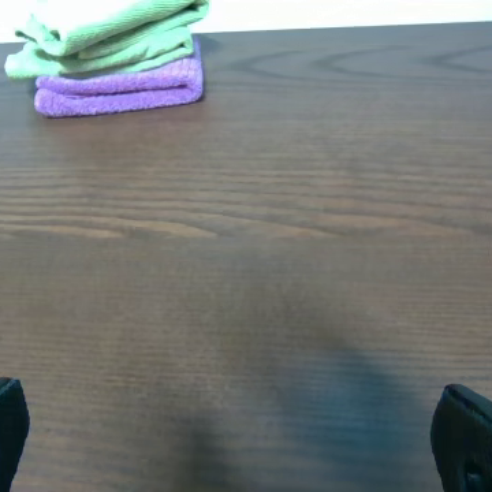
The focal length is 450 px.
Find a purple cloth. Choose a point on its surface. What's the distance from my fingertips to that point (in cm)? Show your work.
Where the fingertips would meet: pixel (221, 404), depth ≈ 9.5 cm
Purple cloth: pixel (166, 86), depth ≈ 40.4 cm
Ahead = object depth − fingertip depth = 40.4 − 9.5 = 30.9 cm
Right of the fingertips ≈ -5.4 cm
Down from the fingertips ≈ -18.0 cm
Total distance = √(ahead² + right² + down²) = √(30.9² + (-5.4)² + (-18.0)²) = 36.2 cm
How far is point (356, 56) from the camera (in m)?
0.462
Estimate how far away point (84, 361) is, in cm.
22.9
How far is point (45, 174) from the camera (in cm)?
35.0
